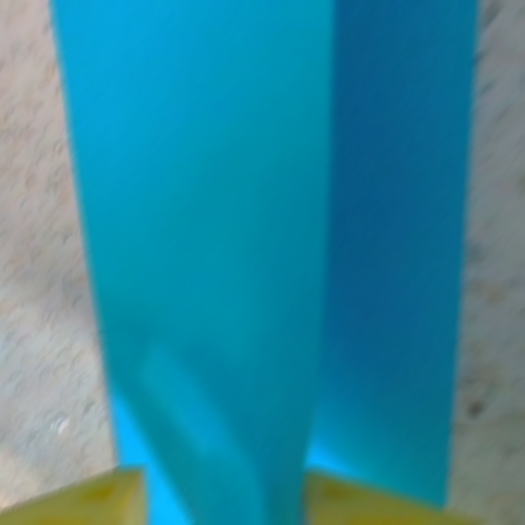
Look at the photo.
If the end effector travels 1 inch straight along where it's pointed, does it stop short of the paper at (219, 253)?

yep

